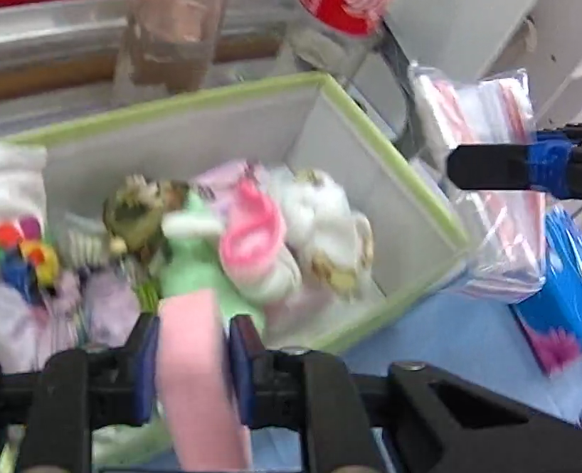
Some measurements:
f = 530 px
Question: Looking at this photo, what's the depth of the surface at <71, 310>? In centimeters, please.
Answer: 21.1

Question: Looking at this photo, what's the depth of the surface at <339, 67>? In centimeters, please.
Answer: 38.9

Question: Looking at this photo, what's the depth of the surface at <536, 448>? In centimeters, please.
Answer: 6.8

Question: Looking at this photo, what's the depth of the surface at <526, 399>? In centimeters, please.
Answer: 40.3

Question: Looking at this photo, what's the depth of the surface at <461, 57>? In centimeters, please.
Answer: 42.7

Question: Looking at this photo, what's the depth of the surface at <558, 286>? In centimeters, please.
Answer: 40.8

